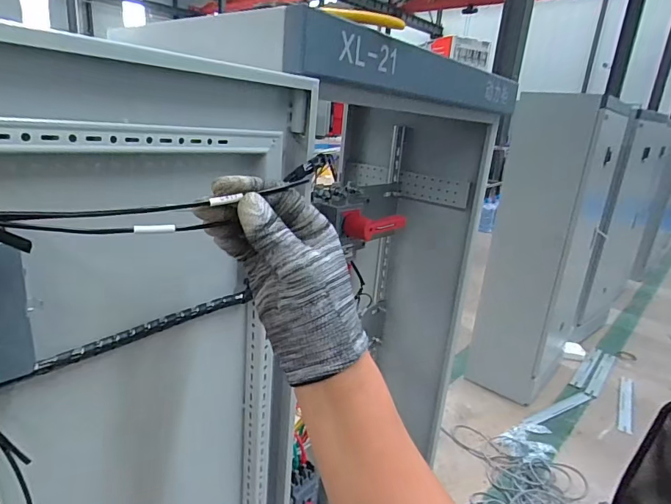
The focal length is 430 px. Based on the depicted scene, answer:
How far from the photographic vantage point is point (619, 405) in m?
2.312

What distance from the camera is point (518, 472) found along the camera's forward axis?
1.889m

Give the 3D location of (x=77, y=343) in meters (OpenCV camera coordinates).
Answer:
(-0.196, 0.069, 0.325)

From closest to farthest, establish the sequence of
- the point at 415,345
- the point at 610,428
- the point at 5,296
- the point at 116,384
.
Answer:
the point at 5,296
the point at 116,384
the point at 415,345
the point at 610,428

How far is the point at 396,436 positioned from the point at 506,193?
2248mm

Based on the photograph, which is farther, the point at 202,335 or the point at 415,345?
the point at 415,345

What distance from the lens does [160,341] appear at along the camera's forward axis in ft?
1.245

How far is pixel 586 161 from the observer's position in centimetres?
181.6

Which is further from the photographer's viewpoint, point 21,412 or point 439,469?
point 439,469

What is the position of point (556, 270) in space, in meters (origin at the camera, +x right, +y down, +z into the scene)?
(1.032, 0.088, 2.008)

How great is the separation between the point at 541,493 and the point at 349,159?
168.3cm

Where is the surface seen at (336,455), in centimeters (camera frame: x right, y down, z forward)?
(0.1, 13.1, 27.6)

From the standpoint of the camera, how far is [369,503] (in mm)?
270

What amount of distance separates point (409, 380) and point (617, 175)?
5.999 feet

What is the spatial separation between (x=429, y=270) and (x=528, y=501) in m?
1.368

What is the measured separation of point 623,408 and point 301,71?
268.5cm

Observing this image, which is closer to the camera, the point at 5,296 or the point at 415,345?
the point at 5,296

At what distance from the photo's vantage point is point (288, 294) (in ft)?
0.850

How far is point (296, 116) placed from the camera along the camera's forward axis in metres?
0.425

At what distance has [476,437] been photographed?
207.5 centimetres

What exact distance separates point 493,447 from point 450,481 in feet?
0.926

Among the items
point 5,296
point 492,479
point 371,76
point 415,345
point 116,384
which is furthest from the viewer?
point 492,479

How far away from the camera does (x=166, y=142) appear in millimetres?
320
